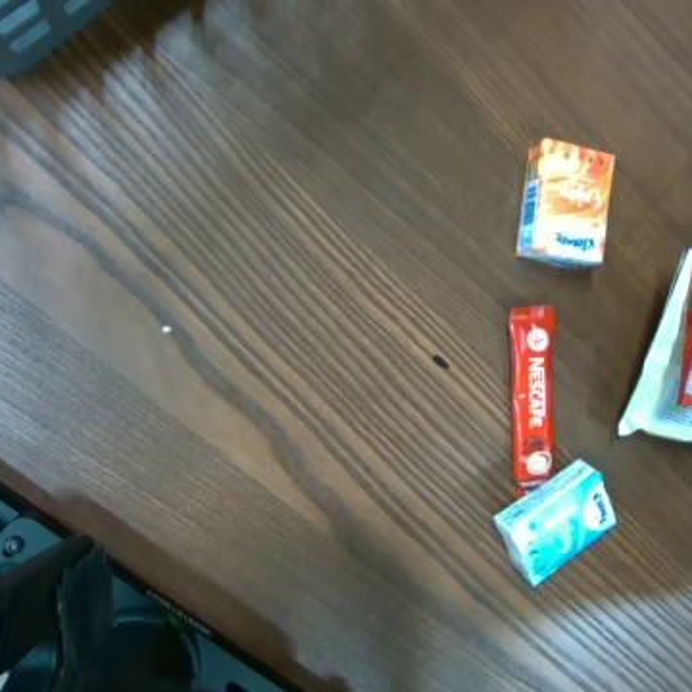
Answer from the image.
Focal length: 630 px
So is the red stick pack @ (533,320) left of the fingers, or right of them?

right

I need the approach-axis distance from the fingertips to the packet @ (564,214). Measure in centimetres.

32.3 cm

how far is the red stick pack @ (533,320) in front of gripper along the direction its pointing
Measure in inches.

12.2 in

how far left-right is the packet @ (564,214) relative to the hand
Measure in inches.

3.6 in to the right

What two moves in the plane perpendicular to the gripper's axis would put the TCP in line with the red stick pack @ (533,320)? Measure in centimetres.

7.4 cm to the right / 9.3 cm down

